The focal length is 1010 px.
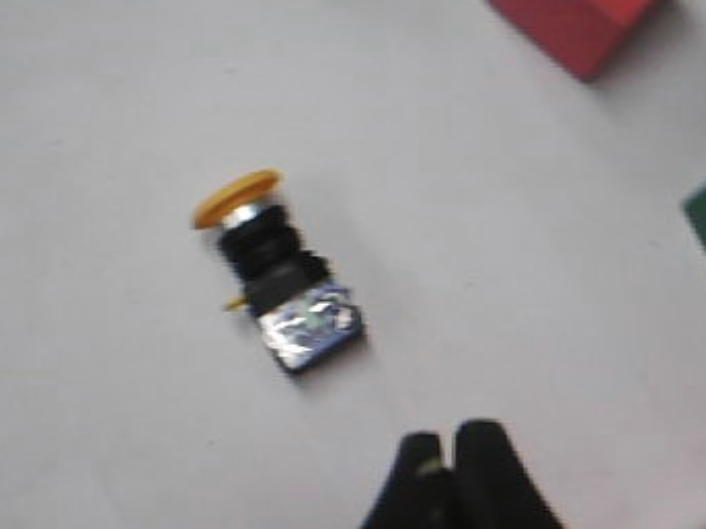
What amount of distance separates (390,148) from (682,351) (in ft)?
0.48

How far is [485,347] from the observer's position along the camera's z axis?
402 millimetres

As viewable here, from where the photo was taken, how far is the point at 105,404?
39.2 centimetres

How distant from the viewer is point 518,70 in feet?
1.38

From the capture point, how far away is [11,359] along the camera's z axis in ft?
1.29

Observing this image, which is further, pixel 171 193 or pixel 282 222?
pixel 171 193

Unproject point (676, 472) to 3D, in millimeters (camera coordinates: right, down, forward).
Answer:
(128, 82, 394)

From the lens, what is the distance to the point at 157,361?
0.40 metres

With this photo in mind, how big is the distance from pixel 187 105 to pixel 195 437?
13.2cm

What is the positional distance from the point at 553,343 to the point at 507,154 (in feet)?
0.26

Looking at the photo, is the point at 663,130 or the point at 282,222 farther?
the point at 663,130

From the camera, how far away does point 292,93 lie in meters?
0.42

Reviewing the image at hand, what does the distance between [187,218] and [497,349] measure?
0.13 m

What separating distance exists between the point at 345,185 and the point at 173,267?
75 millimetres

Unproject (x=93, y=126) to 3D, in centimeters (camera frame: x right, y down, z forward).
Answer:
(-10.2, -5.5, 41.2)

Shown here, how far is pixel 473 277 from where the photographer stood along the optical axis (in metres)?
0.41

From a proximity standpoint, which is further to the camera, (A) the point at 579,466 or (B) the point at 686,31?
(B) the point at 686,31

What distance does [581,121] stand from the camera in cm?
41.9

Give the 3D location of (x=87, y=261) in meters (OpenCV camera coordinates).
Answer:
(-0.102, -0.001, 0.402)

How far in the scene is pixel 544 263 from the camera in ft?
1.34

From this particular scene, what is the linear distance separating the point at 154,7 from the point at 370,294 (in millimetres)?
148
